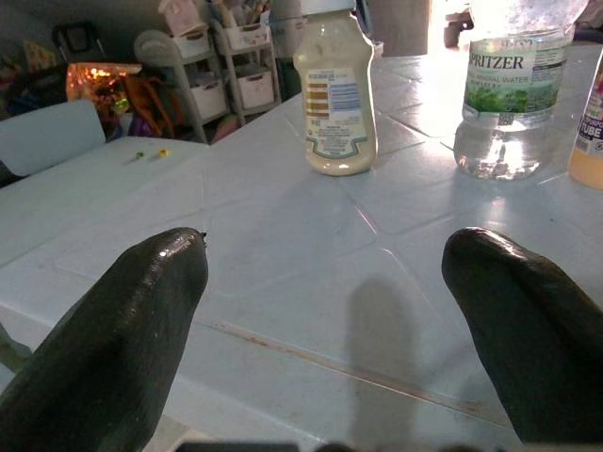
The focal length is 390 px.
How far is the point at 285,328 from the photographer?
189mm

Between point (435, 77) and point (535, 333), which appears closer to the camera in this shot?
point (535, 333)

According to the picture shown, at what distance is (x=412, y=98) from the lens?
1.676 feet

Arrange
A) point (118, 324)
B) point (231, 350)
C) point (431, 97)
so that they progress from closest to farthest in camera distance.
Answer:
point (118, 324), point (231, 350), point (431, 97)

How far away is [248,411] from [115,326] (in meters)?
0.11

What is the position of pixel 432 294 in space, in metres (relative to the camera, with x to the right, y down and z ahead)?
(0.066, 0.035, 0.195)

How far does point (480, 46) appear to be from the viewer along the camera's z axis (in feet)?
0.81

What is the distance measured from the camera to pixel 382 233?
0.812 ft

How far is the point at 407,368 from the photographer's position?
0.16m

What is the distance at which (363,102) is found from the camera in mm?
291

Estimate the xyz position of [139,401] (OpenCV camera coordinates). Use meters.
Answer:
(-0.028, 0.031, 0.066)

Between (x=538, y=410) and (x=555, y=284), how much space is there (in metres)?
0.02

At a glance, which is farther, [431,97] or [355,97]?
[431,97]

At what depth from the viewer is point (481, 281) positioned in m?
0.08

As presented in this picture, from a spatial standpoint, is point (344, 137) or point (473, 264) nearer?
point (473, 264)

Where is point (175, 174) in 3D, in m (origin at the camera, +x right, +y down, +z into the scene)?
(-0.123, -0.048, 0.376)

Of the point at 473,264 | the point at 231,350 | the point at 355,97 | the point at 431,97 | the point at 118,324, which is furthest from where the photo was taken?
the point at 431,97

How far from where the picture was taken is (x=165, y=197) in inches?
13.16

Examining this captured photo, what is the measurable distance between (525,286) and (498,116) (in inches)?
8.88

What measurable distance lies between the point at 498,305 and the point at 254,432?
0.404ft

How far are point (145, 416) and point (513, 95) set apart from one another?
26.9 cm

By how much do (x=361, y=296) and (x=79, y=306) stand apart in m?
0.15

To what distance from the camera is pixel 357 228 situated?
25.5cm
